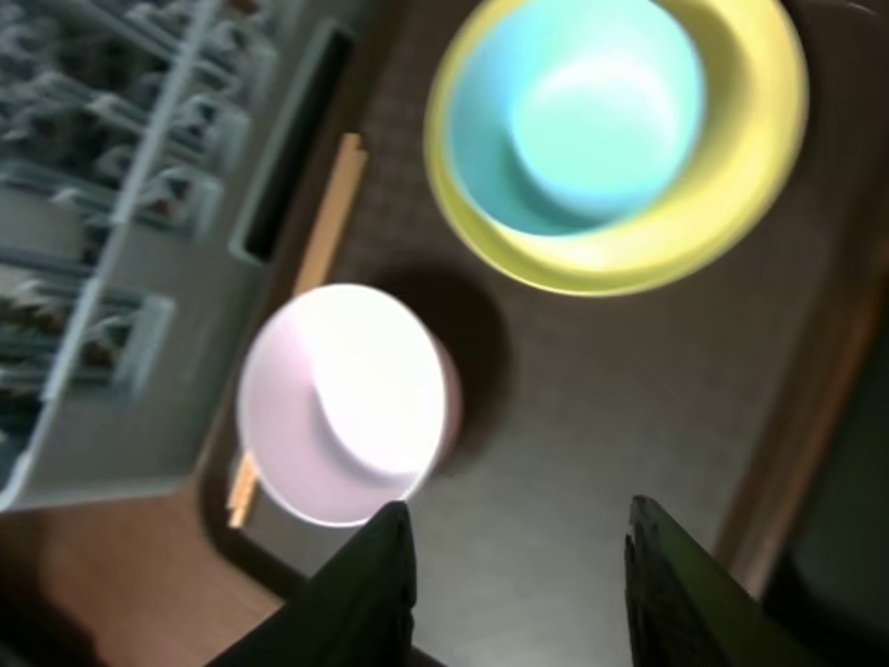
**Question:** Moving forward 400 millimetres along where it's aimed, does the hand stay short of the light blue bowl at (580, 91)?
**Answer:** no

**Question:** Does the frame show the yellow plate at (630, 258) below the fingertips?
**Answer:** no

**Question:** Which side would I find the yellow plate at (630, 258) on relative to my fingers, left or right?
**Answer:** right

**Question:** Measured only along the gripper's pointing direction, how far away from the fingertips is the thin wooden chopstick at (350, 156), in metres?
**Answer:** 0.299 metres

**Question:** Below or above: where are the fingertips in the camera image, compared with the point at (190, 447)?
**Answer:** below

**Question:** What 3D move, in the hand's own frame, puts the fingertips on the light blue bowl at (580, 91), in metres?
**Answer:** 0.037 metres right / 0.055 metres up / 0.268 metres forward

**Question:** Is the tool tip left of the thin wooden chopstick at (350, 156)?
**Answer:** no

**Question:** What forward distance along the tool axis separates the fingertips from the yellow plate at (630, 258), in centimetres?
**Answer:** 21.2 centimetres

